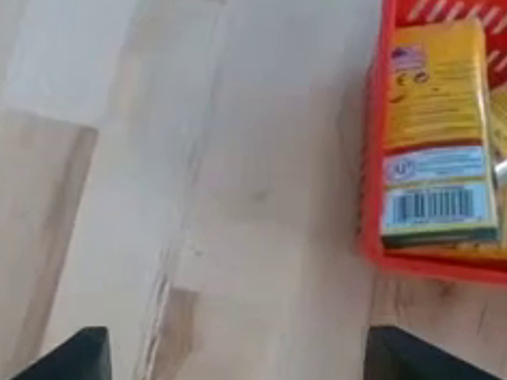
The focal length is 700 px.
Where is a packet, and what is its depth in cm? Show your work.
Location: (437, 159)
Edge pixels: (385, 137), (485, 130)
Span in pixels = √((485 − 385)² + (137 − 130)²) = 100 px
Actual span ≈ 3.4 cm
Depth = focal length × actual span ÷ span in pixels = 700 × 3.4 ÷ 100 = 23.8 cm
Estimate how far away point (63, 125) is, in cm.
28.9
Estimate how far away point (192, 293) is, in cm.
28.2
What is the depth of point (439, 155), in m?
0.238
